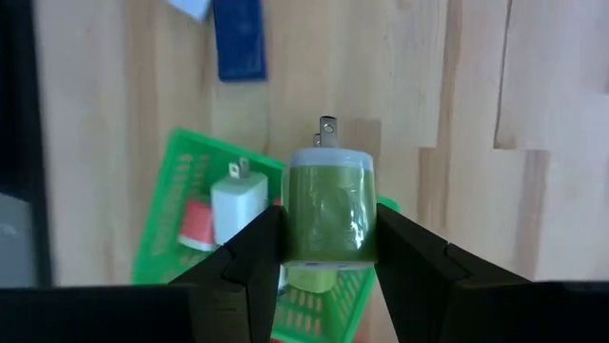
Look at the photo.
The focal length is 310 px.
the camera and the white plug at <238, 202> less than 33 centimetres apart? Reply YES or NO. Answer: YES.
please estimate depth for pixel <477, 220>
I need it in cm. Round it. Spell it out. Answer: Twenty-five centimetres.
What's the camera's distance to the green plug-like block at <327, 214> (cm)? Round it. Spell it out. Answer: Nine centimetres.
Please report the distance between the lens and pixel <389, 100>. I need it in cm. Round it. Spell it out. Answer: Twenty-four centimetres.
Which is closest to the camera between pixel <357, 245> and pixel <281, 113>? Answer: Pixel <357, 245>.
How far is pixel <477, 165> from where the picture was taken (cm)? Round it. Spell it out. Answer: Twenty-five centimetres.
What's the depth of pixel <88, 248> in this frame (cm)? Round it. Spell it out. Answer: Twenty-six centimetres.
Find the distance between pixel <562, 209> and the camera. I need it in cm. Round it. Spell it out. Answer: Twenty-five centimetres.
